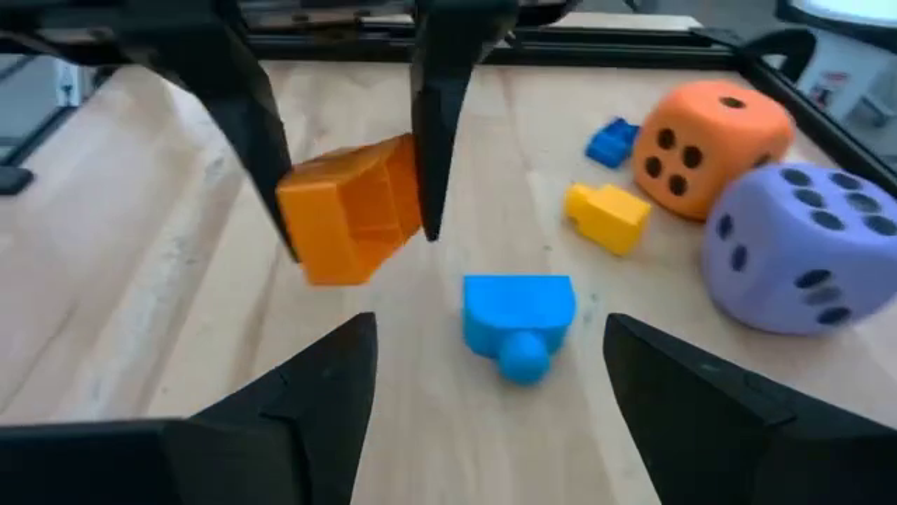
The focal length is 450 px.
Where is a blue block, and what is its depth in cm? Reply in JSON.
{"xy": [519, 306], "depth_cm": 24.9}
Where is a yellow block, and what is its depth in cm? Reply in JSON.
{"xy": [608, 212], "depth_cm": 30.9}
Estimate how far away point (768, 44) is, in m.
0.53
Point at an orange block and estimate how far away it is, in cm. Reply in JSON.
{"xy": [346, 194], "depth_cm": 12.8}
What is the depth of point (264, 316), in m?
0.28
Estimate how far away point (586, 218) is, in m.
0.32
